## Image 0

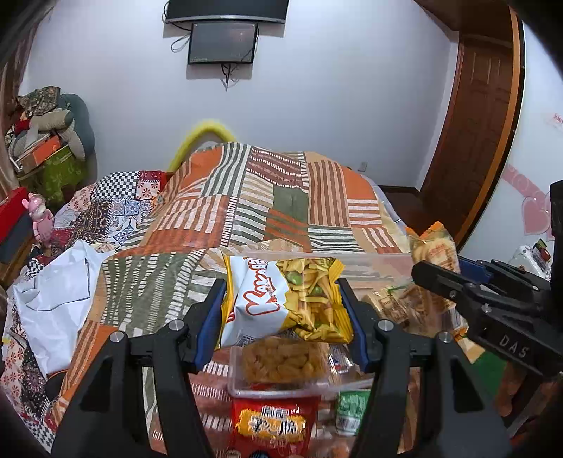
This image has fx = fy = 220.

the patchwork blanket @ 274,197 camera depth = 0.546 m
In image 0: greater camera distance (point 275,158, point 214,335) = Point 275,158
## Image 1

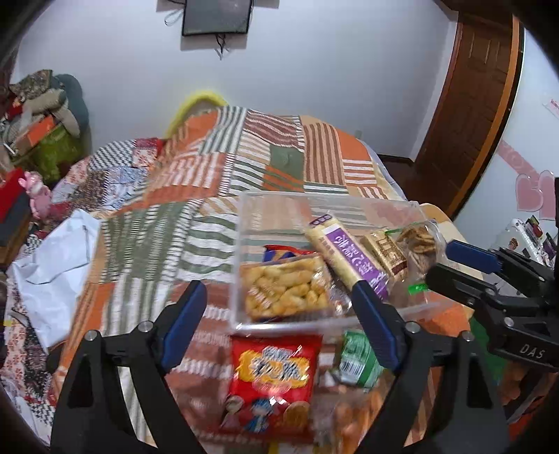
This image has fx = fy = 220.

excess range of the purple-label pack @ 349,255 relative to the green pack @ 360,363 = 0.058 m
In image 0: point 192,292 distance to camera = 0.254 m
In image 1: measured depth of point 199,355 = 0.182 m
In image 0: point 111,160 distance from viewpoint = 1.118 m
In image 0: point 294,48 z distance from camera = 1.019 m
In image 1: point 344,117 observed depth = 1.521 m
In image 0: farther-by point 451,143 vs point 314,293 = 1.360 m
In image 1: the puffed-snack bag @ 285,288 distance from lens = 0.169 m
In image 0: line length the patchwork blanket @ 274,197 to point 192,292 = 0.348 m
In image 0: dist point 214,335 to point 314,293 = 0.053 m
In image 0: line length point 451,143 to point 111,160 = 2.844 m
